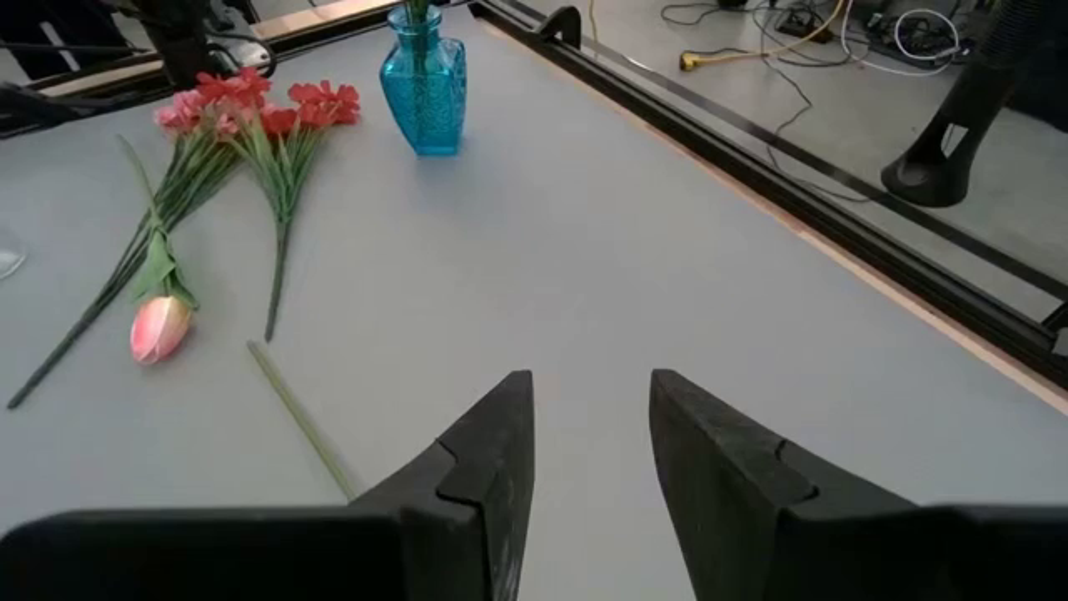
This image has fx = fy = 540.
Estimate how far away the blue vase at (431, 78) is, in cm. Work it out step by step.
Actual span ≈ 7.7 cm
Endpoints: (379, 78), (464, 78)
Span in the image = 464 - 379 = 85 px
Distance = focal length · actual span / span in the image = 540 · 7.7 / 85 = 48.9 cm
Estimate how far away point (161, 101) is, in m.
0.637
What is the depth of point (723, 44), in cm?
293.9
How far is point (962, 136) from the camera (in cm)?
177.6
